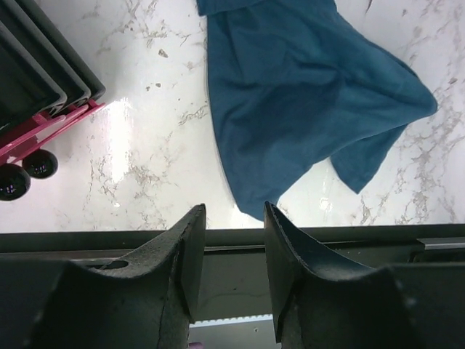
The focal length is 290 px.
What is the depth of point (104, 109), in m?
0.315
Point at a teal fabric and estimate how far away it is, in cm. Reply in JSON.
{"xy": [304, 92], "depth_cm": 32.3}
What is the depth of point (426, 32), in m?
0.368
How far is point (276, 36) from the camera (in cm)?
30.3
